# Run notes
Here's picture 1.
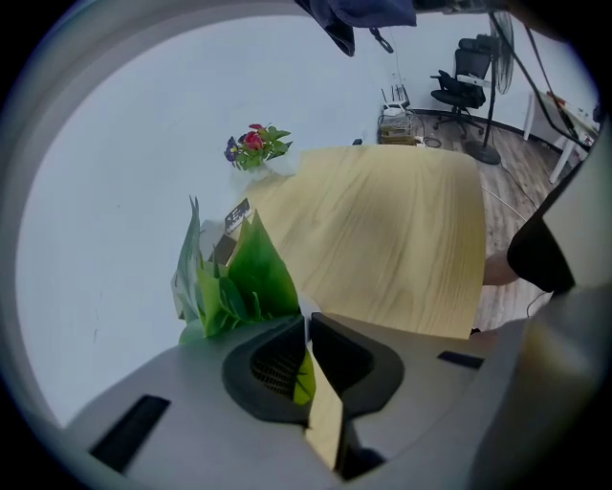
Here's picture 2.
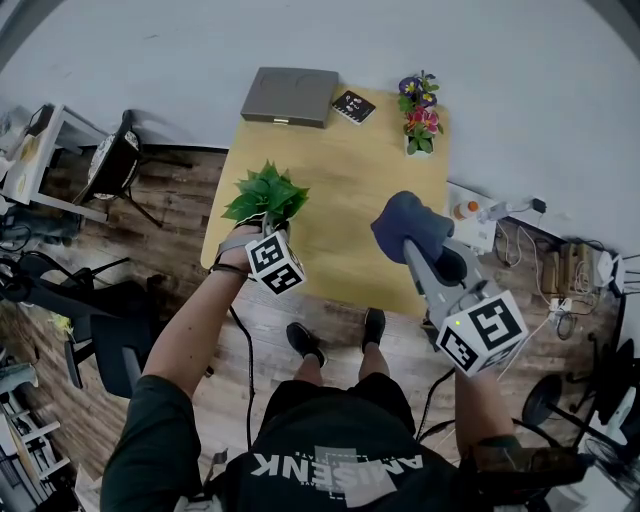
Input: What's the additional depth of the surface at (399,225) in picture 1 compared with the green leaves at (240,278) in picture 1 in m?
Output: 0.096m.
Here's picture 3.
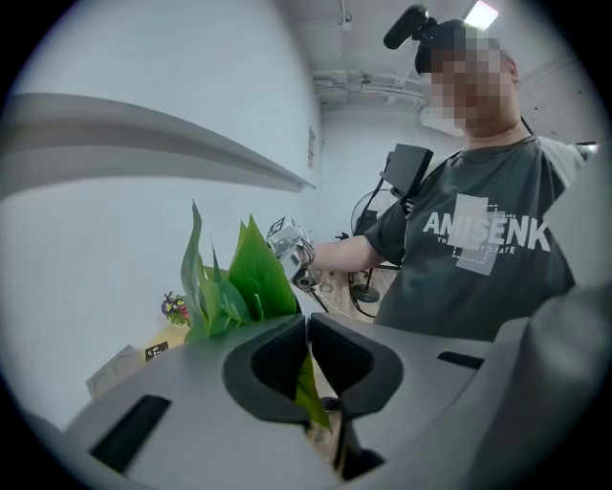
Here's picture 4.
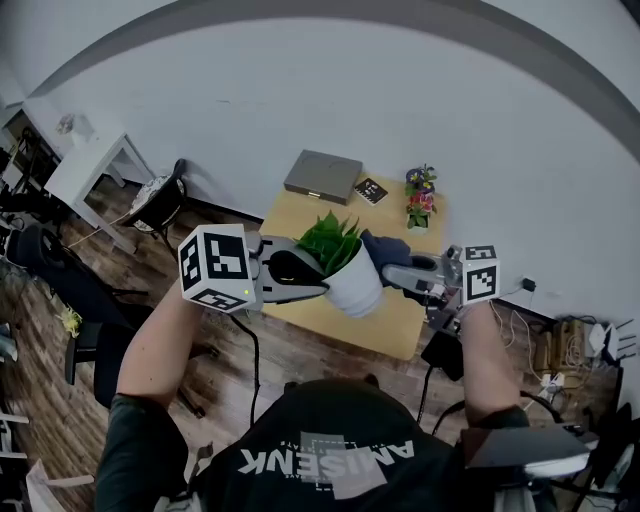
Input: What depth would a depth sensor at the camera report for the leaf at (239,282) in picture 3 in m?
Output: About 0.101m.
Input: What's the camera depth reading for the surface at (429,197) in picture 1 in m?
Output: 0.186m.
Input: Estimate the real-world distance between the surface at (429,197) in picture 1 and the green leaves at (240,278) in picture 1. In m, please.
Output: Estimated: 0.283m.
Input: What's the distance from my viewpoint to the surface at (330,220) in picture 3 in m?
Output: Approximately 2.633m.
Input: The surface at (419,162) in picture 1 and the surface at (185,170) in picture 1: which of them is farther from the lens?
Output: I'd go with the surface at (185,170) in picture 1.
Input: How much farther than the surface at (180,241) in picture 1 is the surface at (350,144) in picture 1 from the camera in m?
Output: About 0.503m further away.
